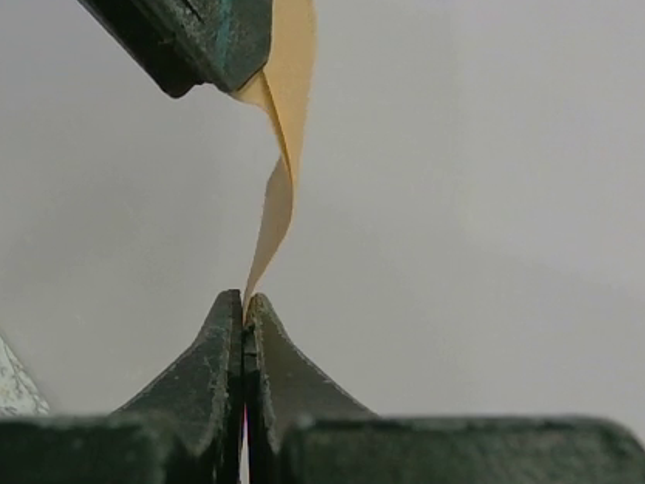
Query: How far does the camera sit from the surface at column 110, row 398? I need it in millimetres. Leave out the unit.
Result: 696
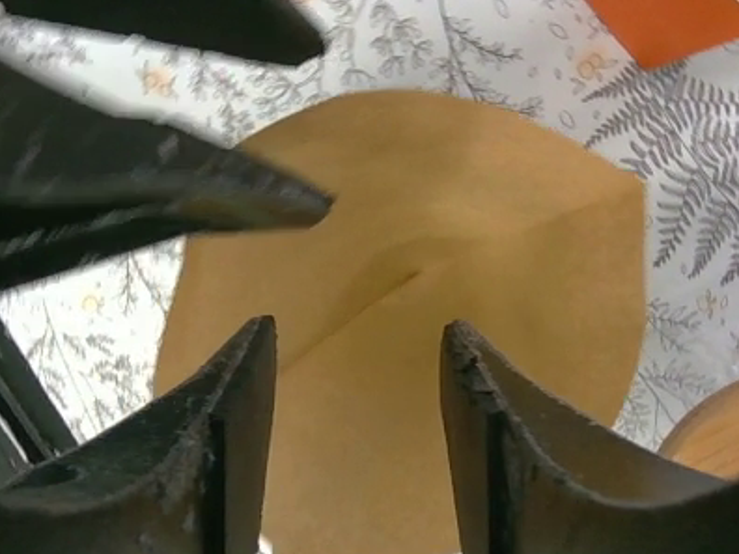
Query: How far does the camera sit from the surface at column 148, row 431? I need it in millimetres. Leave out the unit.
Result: 90
